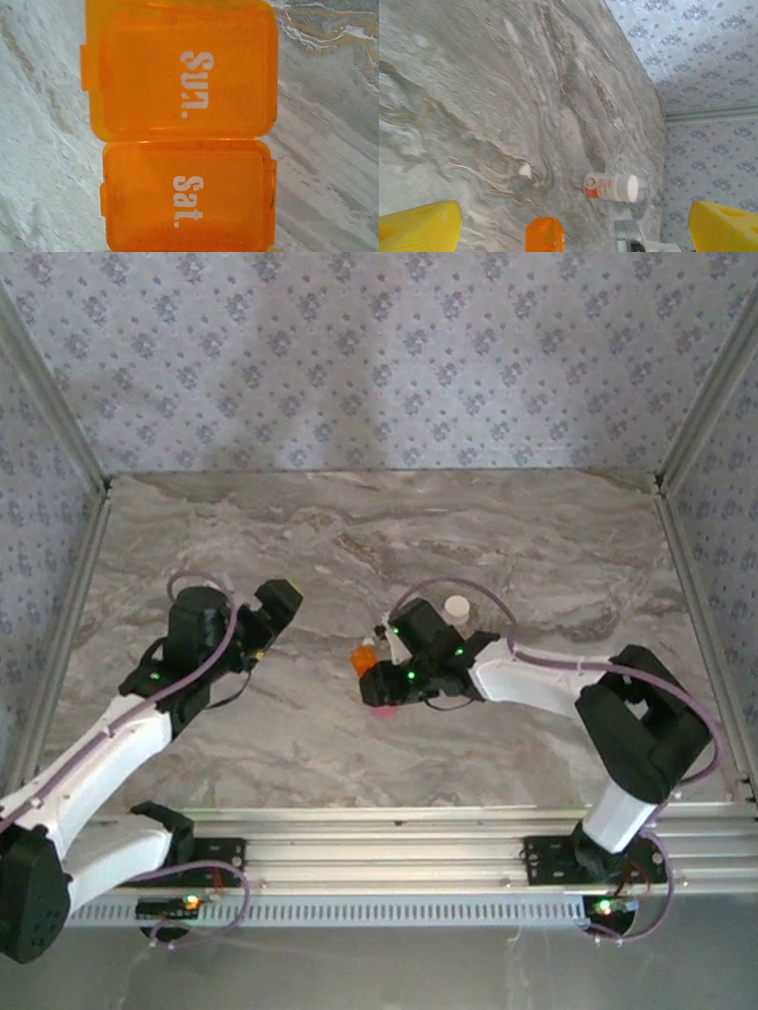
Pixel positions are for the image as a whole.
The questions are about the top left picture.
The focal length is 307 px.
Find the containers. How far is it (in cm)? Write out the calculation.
Pixel: (189, 204)
Edges: (102, 200), (273, 200)
Size in pixels = 273 - 102 = 171 px
Actual size ≈ 4.0 cm
Distance = focal length × actual size / size in pixels = 307 × 4.0 / 171 = 7.2 cm
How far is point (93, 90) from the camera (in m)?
0.071
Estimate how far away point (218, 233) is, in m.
0.070
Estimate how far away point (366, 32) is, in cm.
10.6
